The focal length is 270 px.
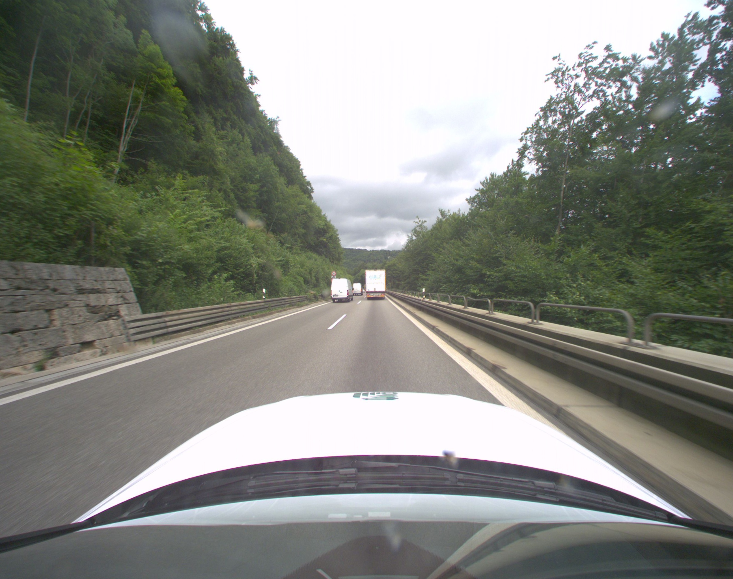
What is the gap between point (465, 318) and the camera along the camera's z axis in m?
8.39

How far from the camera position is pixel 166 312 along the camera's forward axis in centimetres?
887

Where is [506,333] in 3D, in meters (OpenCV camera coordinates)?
(2.83, 0.94, 5.78)

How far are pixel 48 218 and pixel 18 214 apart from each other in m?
0.58

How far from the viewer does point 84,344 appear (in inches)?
244

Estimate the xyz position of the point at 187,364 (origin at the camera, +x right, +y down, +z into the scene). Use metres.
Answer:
(-3.90, 1.60, 5.80)

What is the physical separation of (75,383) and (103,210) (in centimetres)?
493

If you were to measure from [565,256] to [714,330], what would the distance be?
838 cm

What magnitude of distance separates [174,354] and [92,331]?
176 centimetres

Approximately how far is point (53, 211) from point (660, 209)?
926 inches

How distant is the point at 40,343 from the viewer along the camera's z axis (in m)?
5.31

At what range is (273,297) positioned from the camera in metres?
20.3

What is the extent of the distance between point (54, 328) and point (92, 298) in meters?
1.07

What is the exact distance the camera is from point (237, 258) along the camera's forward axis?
16621mm

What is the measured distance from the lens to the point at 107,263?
766 centimetres

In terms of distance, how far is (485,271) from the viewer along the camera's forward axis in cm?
1885

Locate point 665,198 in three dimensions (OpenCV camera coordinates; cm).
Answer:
(1447, -437, 1350)

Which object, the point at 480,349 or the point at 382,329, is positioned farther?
the point at 382,329

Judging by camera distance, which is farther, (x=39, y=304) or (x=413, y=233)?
(x=413, y=233)

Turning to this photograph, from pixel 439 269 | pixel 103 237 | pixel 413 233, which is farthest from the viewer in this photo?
pixel 413 233

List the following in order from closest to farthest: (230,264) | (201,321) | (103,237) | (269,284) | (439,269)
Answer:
(103,237) → (201,321) → (230,264) → (269,284) → (439,269)

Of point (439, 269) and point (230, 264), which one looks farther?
point (439, 269)

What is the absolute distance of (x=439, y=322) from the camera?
11045 mm
